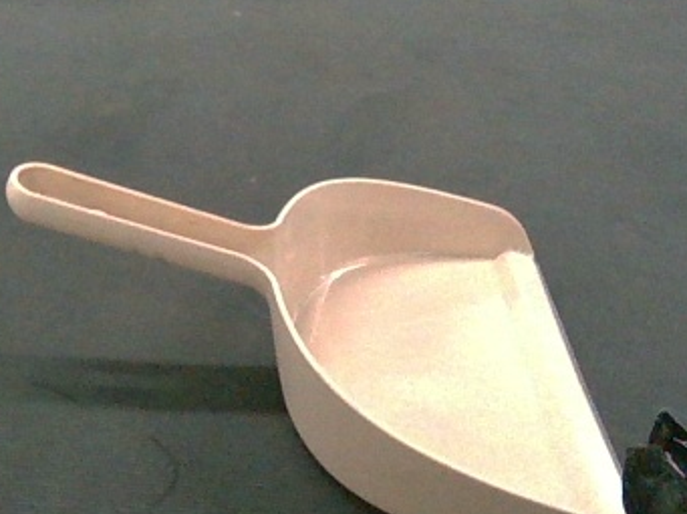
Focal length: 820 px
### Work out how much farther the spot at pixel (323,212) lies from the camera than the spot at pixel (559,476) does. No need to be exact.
Around 0.08 m deeper.

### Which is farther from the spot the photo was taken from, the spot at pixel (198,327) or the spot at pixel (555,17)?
The spot at pixel (555,17), it's more distant.

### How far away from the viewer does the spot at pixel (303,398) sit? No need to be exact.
Its depth is about 0.33 m.

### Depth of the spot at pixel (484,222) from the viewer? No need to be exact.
Around 0.51 m.

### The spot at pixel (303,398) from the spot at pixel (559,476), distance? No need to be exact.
0.12 m

